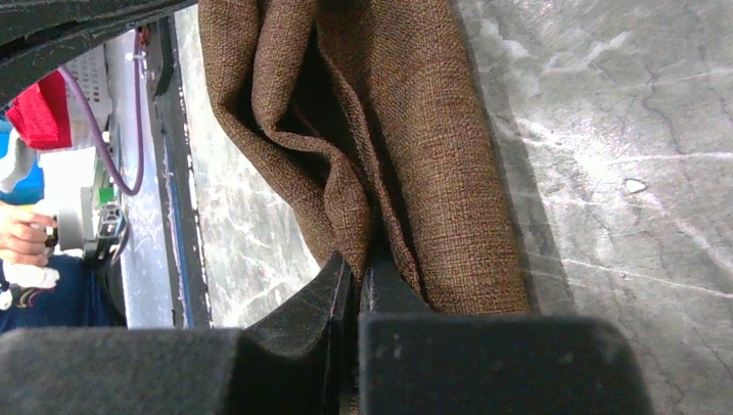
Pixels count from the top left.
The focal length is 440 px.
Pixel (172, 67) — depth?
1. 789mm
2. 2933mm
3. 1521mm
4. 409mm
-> 4.
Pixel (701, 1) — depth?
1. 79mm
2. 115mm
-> 1.
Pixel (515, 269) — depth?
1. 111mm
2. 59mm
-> 1.
